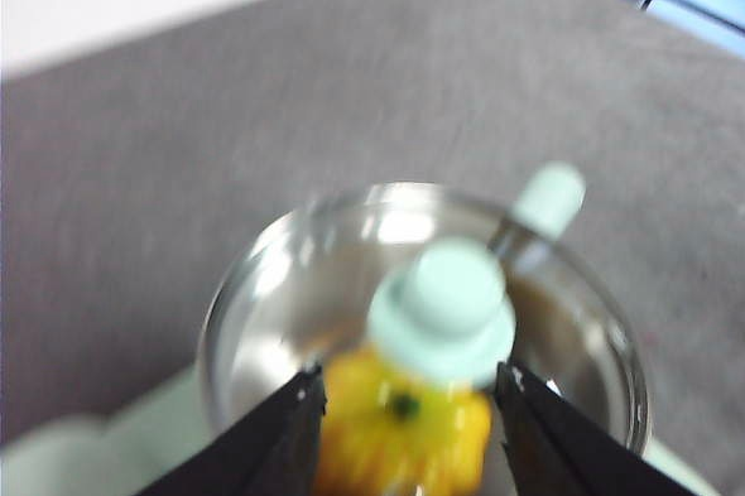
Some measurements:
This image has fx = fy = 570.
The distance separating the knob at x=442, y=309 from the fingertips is 1.9 inches.
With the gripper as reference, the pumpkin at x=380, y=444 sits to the left.
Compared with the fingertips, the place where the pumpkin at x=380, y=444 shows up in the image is lower.
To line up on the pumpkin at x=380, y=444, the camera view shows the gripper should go down.
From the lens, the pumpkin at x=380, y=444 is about 8.0 inches away.
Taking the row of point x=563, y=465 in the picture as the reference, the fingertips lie above it.
